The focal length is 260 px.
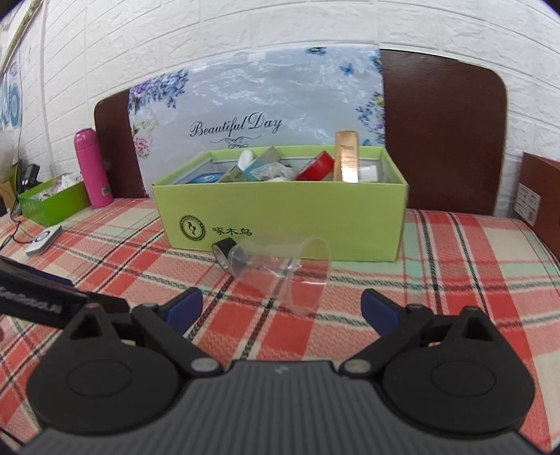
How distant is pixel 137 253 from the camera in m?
0.312

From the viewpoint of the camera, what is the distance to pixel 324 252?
0.268m

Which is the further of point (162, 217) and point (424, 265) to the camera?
point (162, 217)

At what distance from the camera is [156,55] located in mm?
396

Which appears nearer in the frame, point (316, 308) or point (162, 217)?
point (316, 308)

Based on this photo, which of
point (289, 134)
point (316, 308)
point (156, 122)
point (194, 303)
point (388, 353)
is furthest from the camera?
point (156, 122)

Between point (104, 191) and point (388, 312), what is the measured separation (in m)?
0.646

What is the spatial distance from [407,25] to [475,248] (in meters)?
0.334

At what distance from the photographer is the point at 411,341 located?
0.067 m

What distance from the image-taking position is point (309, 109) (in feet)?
1.171

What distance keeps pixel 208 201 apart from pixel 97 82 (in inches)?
21.66

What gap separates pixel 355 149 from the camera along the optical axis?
24.5 centimetres

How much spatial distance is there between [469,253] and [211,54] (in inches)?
19.59

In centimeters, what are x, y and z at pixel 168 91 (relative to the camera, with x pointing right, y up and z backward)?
(-20.7, 25.1, -40.2)

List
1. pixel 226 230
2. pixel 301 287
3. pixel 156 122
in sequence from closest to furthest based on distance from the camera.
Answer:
pixel 301 287 → pixel 226 230 → pixel 156 122

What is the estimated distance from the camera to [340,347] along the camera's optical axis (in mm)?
178

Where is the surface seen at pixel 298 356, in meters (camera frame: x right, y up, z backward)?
(0.013, -0.094, -0.174)

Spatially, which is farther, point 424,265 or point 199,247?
point 199,247

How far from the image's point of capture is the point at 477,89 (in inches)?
10.25

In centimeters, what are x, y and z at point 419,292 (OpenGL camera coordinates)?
(13.1, -6.1, -21.6)

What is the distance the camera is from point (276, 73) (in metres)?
0.345

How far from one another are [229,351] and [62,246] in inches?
15.46

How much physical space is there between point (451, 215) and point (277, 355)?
0.320 meters
